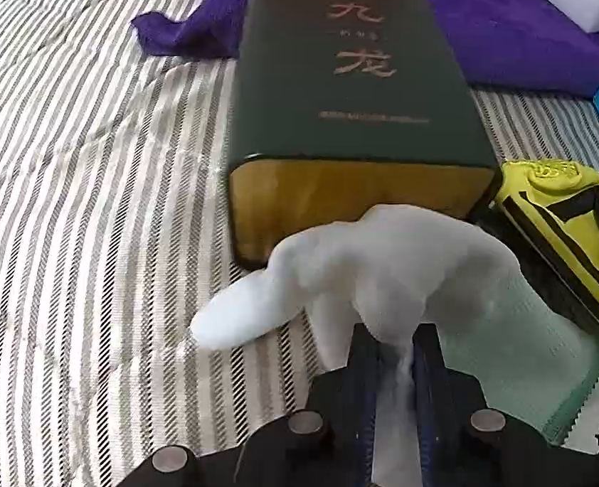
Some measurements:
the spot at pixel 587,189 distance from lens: 165 millimeters
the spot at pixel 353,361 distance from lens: 102 millimeters
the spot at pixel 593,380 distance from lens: 134 millimeters
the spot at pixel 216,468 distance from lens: 75 millimeters
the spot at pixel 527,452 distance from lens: 63 millimeters
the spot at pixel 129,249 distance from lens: 160 millimeters
